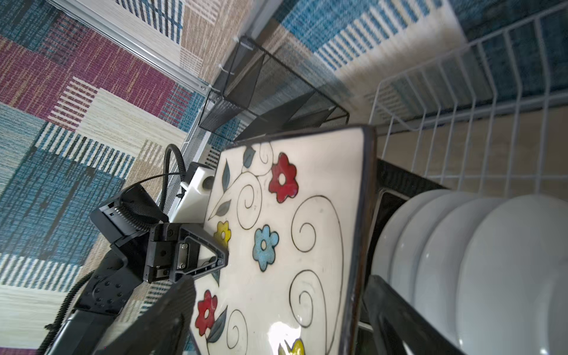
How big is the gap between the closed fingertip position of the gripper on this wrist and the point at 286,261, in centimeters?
6.3

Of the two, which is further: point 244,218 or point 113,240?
point 113,240

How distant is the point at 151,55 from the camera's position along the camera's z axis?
2.091 ft

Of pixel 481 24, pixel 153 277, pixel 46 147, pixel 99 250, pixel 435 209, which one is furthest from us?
pixel 99 250

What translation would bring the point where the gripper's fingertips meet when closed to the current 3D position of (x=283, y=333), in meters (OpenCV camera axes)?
(0.001, 0.057, 0.051)

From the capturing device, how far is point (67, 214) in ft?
1.868

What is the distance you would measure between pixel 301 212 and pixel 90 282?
0.325 m

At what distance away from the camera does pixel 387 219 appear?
232mm

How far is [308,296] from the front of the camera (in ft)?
0.441

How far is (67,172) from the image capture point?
1.859 feet

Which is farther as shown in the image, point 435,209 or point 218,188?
point 218,188

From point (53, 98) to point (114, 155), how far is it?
19.0 cm

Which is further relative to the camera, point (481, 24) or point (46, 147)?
point (46, 147)

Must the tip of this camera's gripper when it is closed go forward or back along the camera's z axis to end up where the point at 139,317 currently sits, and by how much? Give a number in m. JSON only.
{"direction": "back", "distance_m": 0.027}

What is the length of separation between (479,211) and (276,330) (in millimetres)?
211

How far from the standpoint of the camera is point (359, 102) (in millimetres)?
506

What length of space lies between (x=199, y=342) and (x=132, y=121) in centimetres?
65.9

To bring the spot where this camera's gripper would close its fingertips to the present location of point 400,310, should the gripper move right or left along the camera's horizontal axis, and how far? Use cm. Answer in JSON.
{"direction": "right", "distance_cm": 4.2}

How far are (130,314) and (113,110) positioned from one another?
24.08 inches

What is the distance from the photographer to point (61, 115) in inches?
21.94

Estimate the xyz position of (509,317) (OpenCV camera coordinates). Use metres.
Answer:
(0.166, 0.096, 0.145)

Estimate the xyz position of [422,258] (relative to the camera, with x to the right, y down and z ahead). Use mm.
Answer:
(133, 72, 187)

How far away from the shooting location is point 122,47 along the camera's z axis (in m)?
0.619

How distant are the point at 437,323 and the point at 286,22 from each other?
0.455 m

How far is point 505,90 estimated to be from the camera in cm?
32.7

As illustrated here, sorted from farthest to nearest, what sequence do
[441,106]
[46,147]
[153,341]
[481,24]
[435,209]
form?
1. [46,147]
2. [441,106]
3. [481,24]
4. [435,209]
5. [153,341]

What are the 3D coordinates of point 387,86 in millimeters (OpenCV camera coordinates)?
(227, -177, 425)
